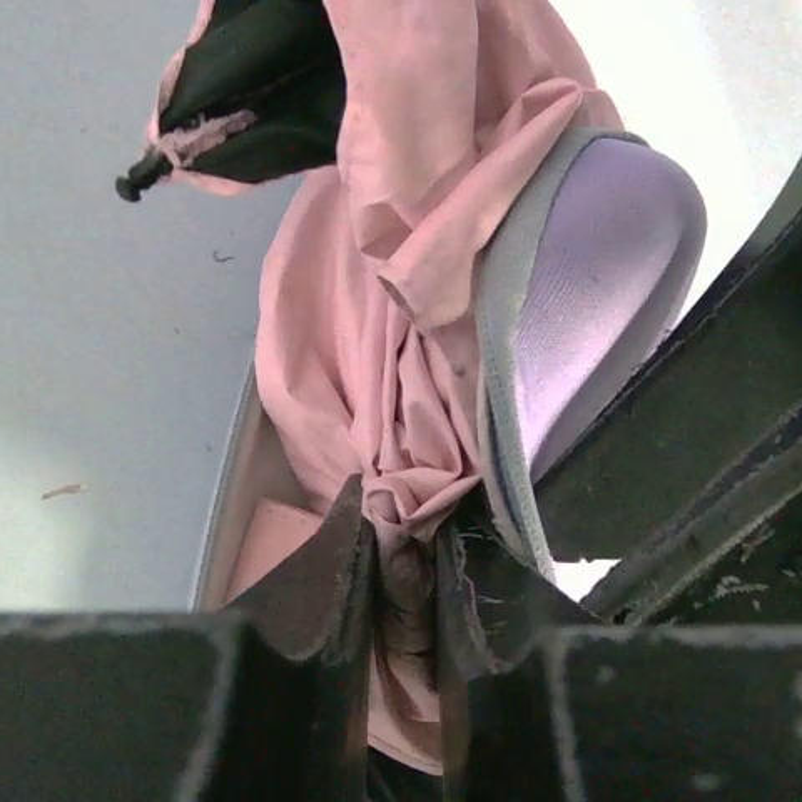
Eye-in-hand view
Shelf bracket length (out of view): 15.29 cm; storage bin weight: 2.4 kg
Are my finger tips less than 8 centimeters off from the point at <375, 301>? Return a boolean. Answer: true
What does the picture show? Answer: Dark gripper jaws pinch a bunched piece of pink fabric with grey edging and a lavender padded part, above a pale surface.
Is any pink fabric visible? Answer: Yes, there is pink fabric.
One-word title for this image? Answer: Grasp
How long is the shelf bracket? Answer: 15.29 cm
